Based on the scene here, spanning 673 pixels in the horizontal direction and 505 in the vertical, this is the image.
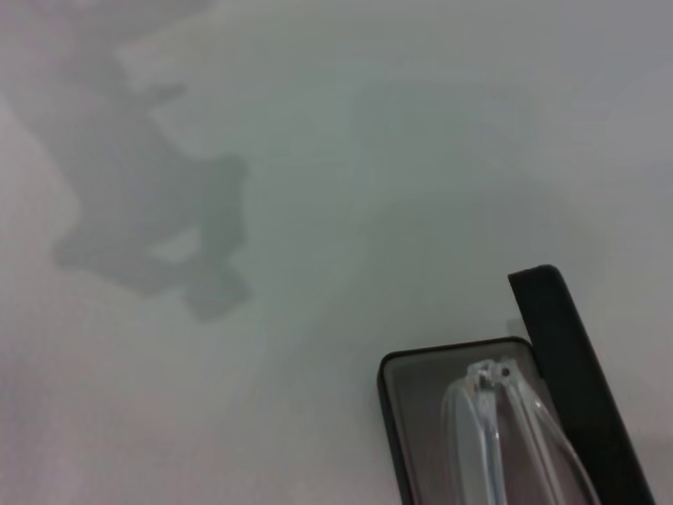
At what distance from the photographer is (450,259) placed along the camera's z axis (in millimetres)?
294

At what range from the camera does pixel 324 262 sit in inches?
11.35

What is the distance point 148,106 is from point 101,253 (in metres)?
0.097

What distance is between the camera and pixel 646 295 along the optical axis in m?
0.293

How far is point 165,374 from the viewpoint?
25.6cm

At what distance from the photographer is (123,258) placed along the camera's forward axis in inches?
11.15

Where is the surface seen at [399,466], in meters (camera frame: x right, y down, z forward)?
(0.021, 0.079, 0.238)

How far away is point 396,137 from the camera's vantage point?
336 millimetres

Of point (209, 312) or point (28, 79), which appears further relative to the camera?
point (28, 79)

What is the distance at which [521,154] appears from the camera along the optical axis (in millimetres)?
334

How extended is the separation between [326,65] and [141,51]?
0.106 metres

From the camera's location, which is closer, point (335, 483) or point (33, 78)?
point (335, 483)

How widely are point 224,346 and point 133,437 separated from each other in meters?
0.048

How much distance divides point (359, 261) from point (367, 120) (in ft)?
0.305

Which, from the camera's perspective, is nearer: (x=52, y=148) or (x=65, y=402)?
(x=65, y=402)

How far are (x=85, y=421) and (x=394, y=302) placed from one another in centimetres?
13.3

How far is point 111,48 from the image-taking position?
14.48 inches

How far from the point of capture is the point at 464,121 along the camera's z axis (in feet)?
1.135

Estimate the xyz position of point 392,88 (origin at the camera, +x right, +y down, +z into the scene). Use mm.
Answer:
(28, -94, 360)

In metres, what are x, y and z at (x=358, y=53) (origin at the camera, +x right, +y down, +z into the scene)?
(0.009, -0.119, 0.377)

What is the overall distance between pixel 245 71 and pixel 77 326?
0.174 metres
